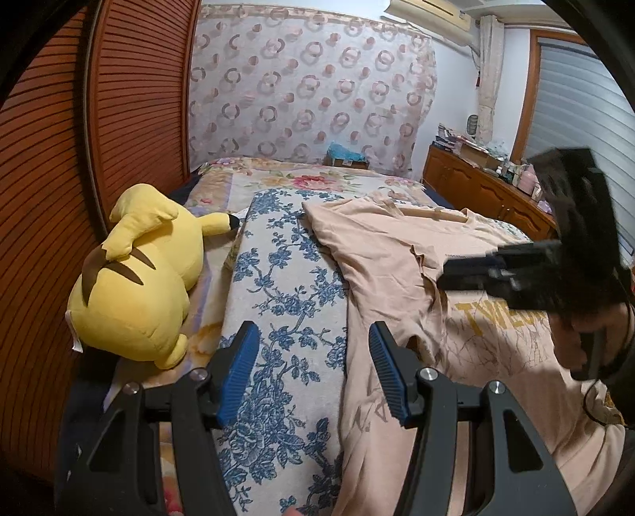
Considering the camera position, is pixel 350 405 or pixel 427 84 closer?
pixel 350 405

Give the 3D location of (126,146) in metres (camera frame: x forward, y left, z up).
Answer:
(0.507, 0.571, 0.355)

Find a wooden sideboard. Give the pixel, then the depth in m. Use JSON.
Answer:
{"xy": [476, 185], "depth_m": 1.553}

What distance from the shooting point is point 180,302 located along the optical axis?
1.365ft

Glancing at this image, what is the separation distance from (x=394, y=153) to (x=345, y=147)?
0.476 metres

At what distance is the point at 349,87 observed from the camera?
65.78 inches

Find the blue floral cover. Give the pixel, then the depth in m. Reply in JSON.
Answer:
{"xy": [285, 277], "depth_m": 0.237}

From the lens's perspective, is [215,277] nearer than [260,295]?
No

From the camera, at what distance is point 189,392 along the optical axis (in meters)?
0.064

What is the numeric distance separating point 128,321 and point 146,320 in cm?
3.1

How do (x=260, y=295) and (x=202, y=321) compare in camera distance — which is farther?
(x=202, y=321)

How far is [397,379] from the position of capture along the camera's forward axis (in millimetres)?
77

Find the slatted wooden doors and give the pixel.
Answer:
[119, 119]

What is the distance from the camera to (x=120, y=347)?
0.280 meters

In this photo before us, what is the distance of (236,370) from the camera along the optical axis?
8.4 cm

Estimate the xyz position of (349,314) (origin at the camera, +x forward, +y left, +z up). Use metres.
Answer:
(0.208, -0.030, -0.043)

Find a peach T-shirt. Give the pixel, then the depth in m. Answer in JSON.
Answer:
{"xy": [388, 254], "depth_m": 0.288}

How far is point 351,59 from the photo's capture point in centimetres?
150.5

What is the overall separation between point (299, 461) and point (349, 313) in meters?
0.129

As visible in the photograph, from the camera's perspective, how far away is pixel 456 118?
189.6 cm

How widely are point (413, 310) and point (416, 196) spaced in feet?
4.260

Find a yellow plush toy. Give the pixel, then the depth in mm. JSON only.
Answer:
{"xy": [135, 277], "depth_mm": 320}
